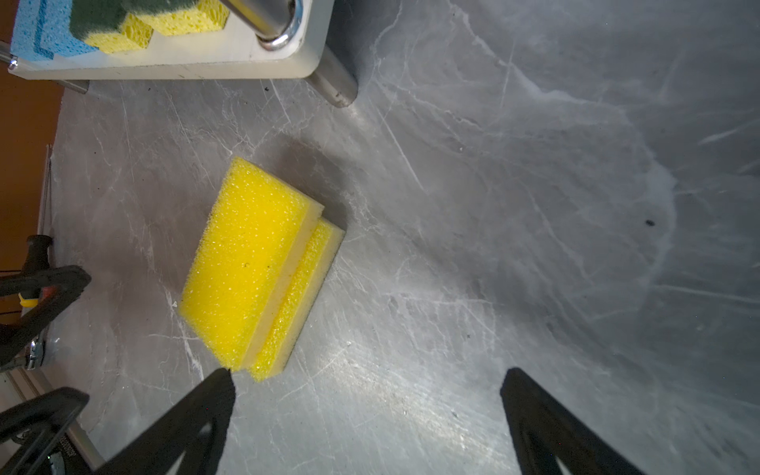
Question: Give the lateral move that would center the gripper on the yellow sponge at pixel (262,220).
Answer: The lateral offset of the yellow sponge at pixel (262,220) from the gripper fingertips is 6.4 cm to the left.

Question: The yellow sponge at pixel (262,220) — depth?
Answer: Looking through the camera, the yellow sponge at pixel (262,220) is about 16.2 cm away.

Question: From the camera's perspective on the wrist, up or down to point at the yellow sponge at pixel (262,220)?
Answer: To aim directly at the yellow sponge at pixel (262,220), the end effector must shift, in its own camera frame, up.

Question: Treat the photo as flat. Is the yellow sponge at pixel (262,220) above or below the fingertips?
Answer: In the photo, the yellow sponge at pixel (262,220) is above the fingertips.

